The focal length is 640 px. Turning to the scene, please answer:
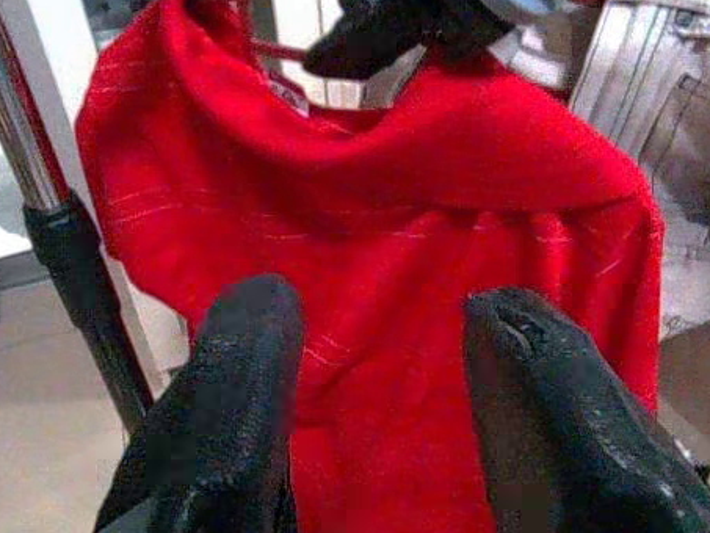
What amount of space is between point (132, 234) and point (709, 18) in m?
0.353

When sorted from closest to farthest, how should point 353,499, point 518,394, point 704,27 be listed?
1. point 518,394
2. point 704,27
3. point 353,499

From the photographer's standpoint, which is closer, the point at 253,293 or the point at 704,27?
the point at 253,293

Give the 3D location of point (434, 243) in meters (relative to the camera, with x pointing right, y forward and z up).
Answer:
(0.041, 0.327, 0.012)

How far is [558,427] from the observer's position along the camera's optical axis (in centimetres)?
6.7

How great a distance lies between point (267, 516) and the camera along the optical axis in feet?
0.216

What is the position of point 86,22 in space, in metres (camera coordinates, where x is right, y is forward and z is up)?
(-0.329, 0.756, 0.299)

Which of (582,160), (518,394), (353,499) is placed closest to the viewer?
(518,394)

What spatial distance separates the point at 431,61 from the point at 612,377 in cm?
21.7

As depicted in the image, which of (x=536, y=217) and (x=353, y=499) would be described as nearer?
(x=536, y=217)

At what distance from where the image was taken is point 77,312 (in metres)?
0.334

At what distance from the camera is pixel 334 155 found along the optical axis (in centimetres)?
28.5

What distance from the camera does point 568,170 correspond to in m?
0.265

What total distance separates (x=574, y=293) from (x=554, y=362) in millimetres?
241

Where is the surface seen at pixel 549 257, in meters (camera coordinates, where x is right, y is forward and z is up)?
(0.088, 0.293, 0.004)

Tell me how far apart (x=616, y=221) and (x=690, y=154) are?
115mm

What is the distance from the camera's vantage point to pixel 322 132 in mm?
299

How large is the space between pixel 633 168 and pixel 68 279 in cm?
27.4

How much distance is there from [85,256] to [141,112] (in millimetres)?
100

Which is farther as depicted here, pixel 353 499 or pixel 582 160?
pixel 353 499

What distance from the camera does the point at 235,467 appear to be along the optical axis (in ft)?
0.198

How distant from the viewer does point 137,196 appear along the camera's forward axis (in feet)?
1.301

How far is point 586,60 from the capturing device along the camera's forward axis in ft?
1.107
